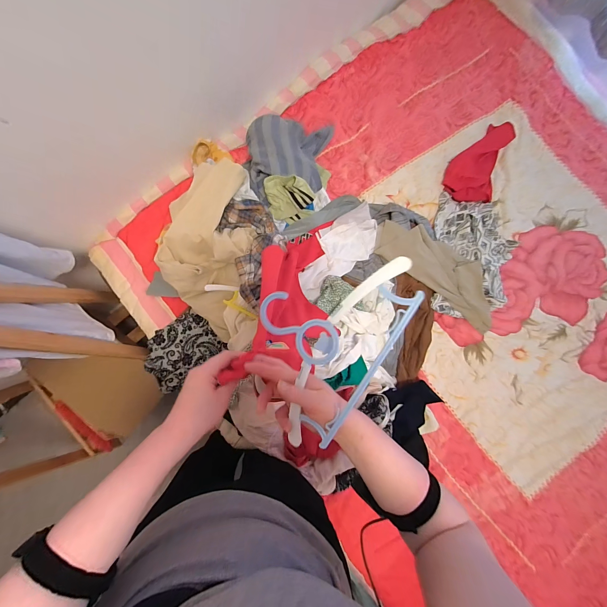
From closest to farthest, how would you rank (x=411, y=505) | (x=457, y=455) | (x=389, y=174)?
(x=411, y=505) → (x=457, y=455) → (x=389, y=174)

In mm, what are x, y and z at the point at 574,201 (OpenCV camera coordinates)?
(944, -356, 968)

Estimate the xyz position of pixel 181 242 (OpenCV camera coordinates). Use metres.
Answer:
(-0.333, -0.166, 0.759)

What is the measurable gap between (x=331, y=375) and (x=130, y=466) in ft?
1.544

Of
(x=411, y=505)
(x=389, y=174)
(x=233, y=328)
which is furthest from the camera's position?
(x=389, y=174)

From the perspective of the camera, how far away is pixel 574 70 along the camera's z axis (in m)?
1.013

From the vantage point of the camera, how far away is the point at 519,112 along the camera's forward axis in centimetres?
99.6

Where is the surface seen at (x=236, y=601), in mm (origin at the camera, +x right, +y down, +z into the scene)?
(-56, 249, 232)

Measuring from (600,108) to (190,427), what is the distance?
5.468 ft

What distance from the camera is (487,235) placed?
92.1 centimetres

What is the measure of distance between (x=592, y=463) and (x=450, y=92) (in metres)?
1.300

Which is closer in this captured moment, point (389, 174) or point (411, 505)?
point (411, 505)

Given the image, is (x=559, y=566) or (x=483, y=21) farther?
(x=483, y=21)

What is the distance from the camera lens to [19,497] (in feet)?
3.996

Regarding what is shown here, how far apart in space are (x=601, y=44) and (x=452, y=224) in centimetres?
71.1

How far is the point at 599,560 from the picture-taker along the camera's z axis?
2.653 feet

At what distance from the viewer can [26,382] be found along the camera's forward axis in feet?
3.606

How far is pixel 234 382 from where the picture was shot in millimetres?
382

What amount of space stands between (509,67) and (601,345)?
3.356 ft

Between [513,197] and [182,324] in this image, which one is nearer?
[182,324]

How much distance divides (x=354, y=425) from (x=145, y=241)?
2.662 feet

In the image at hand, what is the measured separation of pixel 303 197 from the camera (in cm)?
79.8

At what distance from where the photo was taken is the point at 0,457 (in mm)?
1276
